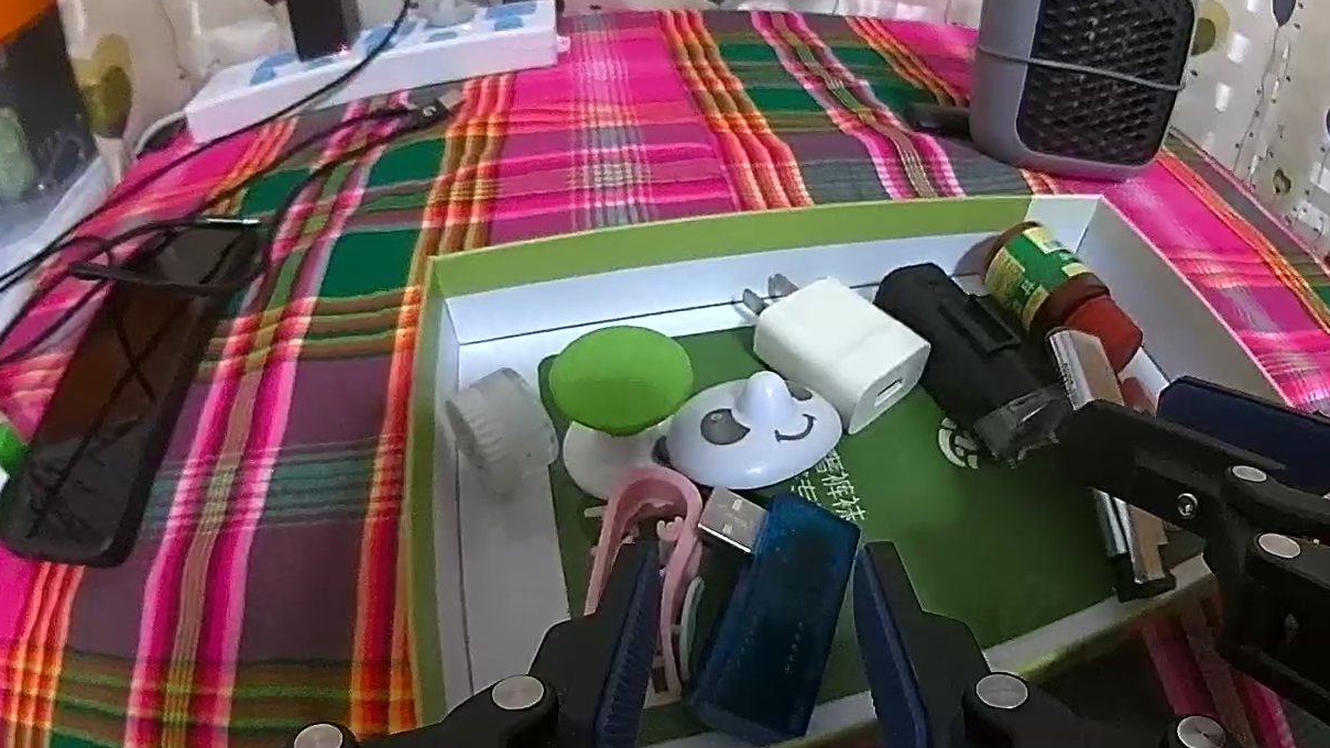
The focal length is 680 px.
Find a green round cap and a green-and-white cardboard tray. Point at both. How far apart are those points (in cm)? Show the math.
Green round cap: at (620, 377), depth ≈ 15.3 cm
Green-and-white cardboard tray: at (479, 561), depth ≈ 14.9 cm
Offset in the image plane ≈ 5.6 cm
Depth offset = 15.3 − 14.9 = 0.4 cm
Distance = √(offset in the image plane² + depth offset²) = √(5.6² + 0.4²) = 5.6 cm
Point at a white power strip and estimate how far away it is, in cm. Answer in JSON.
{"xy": [516, 34], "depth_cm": 34.0}
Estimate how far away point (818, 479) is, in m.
0.174
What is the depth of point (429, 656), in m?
0.107
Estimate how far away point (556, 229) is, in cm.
24.1
